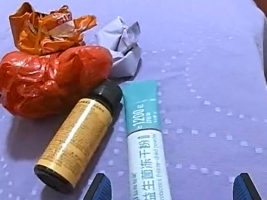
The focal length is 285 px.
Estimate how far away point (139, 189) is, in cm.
12.6
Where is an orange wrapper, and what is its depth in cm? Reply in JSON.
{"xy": [48, 26], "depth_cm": 19.7}
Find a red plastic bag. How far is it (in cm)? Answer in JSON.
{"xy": [52, 80], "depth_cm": 15.5}
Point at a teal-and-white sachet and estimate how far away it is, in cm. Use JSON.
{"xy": [149, 143], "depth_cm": 14.5}
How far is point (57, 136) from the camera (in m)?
0.143
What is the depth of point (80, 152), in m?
0.140
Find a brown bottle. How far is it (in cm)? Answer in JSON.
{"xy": [77, 142], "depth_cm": 14.1}
